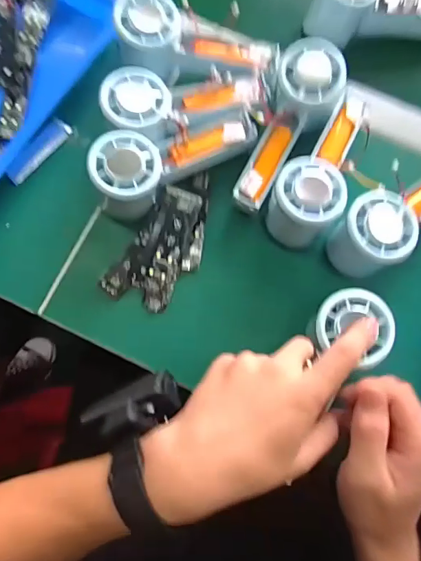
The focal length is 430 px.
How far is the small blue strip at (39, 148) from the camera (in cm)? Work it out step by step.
Edge pixels: (9, 180), (66, 123)
Physical size ≈ 7.5 cm
Size in pixels = sqrt((66 - 9)^2 + (180 - 123)^2) = 81 px
Depth = focal length * physical size / size in pixels = 430 * 7.5 / 81 = 39.8 cm
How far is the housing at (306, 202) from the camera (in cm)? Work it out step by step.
Edge pixels: (302, 155), (302, 248)
Physical size ≈ 8.2 cm
Size in pixels = 248 - 155 = 93 px
Depth = focal length * physical size / size in pixels = 430 * 8.2 / 93 = 37.9 cm
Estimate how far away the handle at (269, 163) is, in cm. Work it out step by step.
Edge pixels: (291, 114), (241, 208)
Physical size ≈ 9.4 cm
Size in pixels = sqrt((291 - 241)^2 + (208 - 114)^2) = 106 px
Depth = focal length * physical size / size in pixels = 430 * 9.4 / 106 = 38.1 cm
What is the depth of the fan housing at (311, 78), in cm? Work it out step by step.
Edge pixels: (309, 36), (309, 130)
Physical size ≈ 8.5 cm
Size in pixels = 130 - 36 = 94 px
Depth = focal length * physical size / size in pixels = 430 * 8.5 / 94 = 38.9 cm
